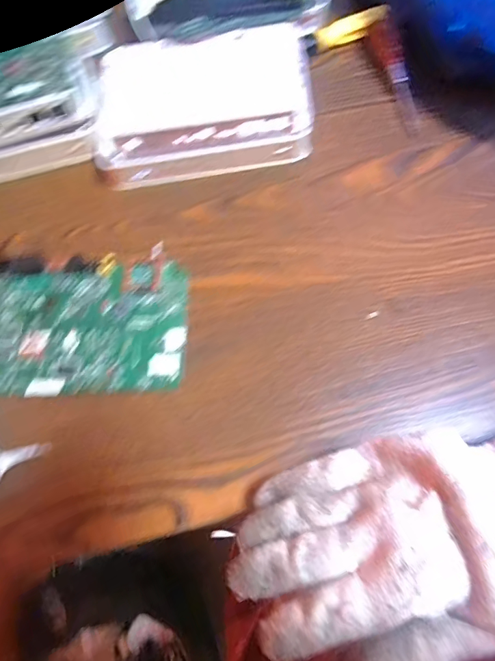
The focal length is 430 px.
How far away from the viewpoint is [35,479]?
0.938 ft

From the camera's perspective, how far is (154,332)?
32.1cm

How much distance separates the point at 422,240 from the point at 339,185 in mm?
83

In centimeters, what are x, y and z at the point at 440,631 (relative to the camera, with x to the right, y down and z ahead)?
(8.6, 13.5, 19.2)

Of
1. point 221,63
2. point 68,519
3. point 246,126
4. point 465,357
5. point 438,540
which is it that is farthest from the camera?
point 221,63

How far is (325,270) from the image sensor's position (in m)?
0.336

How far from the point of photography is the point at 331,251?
0.344 meters

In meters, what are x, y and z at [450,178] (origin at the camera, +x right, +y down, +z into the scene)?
(0.174, -0.130, 0.368)

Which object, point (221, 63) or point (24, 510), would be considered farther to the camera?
point (221, 63)

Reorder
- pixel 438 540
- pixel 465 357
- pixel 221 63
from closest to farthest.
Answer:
pixel 438 540, pixel 465 357, pixel 221 63

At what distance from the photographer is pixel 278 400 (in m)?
0.301

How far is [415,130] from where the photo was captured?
1.280ft

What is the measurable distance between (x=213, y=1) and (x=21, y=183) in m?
0.245

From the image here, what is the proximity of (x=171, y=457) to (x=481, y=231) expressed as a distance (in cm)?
29.8

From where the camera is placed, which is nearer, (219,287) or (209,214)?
(219,287)

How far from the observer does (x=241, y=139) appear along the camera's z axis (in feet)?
1.174

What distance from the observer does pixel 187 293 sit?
1.085ft

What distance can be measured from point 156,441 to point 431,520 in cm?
17.6

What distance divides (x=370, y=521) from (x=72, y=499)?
7.50 inches

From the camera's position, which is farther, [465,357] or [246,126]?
[246,126]

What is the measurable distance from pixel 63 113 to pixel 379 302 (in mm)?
313

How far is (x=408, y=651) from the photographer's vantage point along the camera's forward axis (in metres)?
0.194

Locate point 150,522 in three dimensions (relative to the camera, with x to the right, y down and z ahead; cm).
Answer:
(-6.2, 12.2, 27.4)
